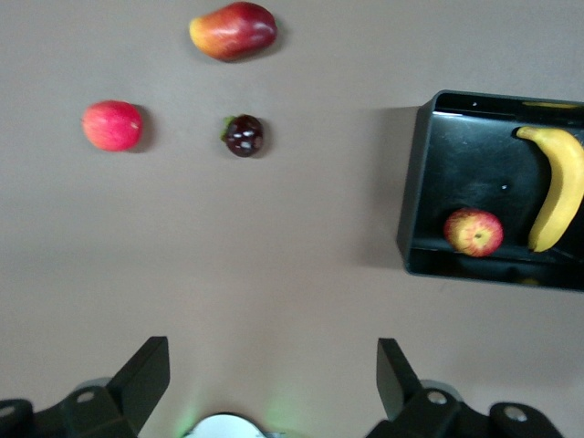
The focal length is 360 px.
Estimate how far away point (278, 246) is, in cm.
59.3
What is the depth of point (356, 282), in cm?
59.9
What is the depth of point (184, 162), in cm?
57.0
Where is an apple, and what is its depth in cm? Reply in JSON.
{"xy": [473, 230], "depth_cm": 49.9}
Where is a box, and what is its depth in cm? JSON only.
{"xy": [469, 161], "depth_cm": 54.0}
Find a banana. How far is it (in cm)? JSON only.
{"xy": [560, 146], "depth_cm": 49.6}
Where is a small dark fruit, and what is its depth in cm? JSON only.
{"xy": [242, 136], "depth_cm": 50.3}
